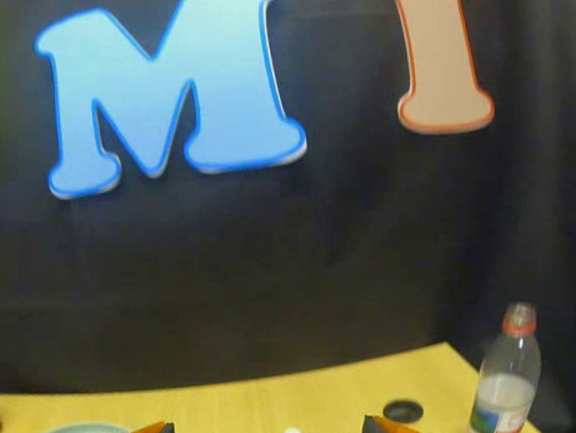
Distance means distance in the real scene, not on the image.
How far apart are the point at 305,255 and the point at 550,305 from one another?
17.17 inches

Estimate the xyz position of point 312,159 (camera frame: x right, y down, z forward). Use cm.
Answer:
(3.0, -7.8, 47.6)

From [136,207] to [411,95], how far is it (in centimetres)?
37.8

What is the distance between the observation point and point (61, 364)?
49.9 cm

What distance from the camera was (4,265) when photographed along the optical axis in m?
0.465

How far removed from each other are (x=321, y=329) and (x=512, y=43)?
1.822 feet

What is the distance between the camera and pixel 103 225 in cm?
47.0

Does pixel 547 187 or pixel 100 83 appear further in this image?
pixel 547 187

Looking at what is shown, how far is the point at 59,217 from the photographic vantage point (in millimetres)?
463

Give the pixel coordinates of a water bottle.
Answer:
(502, 384)

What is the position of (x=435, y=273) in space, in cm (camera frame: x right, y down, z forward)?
(20.7, 8.5, 52.5)

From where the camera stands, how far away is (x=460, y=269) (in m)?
0.528

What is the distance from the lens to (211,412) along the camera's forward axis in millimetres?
465

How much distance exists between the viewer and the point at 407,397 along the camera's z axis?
446 mm

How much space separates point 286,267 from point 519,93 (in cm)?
43.9

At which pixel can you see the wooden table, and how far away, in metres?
(221, 414), 0.458 metres

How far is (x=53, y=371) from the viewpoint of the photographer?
49.9 cm
